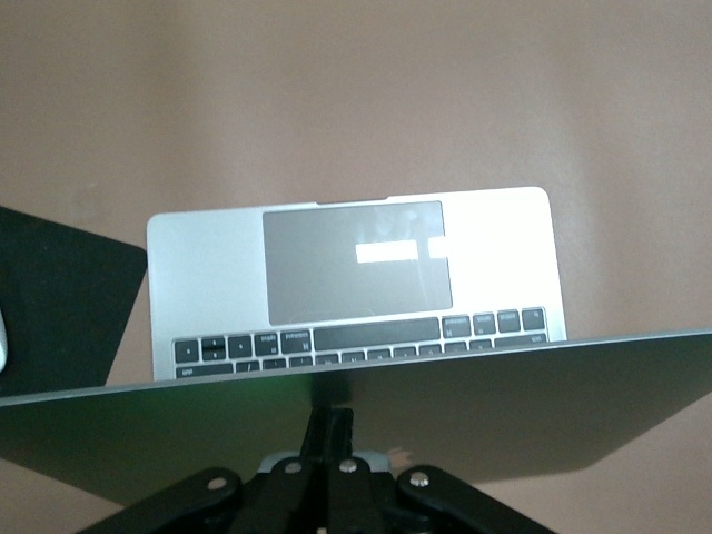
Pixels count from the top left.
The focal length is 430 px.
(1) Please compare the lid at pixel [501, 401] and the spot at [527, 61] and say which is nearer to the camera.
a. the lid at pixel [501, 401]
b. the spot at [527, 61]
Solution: a
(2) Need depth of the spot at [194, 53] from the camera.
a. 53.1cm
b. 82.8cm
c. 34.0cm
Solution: c
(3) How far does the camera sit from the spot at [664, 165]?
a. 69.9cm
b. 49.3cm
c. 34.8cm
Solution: c
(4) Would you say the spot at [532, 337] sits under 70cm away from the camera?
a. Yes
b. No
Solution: a
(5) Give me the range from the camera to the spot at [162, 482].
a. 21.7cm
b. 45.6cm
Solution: a
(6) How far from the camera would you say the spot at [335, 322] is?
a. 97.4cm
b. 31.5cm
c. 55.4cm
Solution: b
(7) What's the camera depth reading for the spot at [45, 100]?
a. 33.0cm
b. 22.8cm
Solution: a
